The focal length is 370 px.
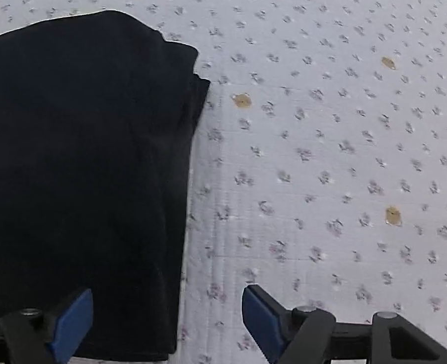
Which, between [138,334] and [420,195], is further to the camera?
[420,195]

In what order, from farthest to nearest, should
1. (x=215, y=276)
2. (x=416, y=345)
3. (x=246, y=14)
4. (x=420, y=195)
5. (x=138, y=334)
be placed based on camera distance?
(x=246, y=14), (x=420, y=195), (x=215, y=276), (x=138, y=334), (x=416, y=345)

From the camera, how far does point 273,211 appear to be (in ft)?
1.21

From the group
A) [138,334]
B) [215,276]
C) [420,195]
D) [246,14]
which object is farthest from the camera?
[246,14]

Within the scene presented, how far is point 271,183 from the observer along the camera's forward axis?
38.2 centimetres

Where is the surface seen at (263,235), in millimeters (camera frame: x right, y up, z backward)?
(40, -52, -357)

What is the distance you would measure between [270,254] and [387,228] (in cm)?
14.4

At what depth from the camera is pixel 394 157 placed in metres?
0.42

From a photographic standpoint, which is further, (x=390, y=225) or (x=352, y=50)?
(x=352, y=50)

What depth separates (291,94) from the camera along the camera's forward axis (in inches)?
17.12

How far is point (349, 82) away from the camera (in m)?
0.46

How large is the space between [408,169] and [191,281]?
293 millimetres

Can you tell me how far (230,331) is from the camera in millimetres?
314

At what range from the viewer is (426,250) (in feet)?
1.24

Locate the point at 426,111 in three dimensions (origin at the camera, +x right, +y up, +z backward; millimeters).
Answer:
(288, 101, -457)

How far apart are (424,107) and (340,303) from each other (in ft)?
1.00

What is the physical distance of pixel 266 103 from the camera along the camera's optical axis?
0.42 metres

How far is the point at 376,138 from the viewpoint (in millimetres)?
427

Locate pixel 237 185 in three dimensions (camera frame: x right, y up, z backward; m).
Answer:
(0.014, -0.003, -0.376)

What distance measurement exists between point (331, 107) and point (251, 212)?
0.584ft

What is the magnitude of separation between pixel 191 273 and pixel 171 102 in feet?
0.52

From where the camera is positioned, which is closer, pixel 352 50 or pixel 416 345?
pixel 416 345

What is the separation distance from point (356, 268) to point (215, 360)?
0.564ft
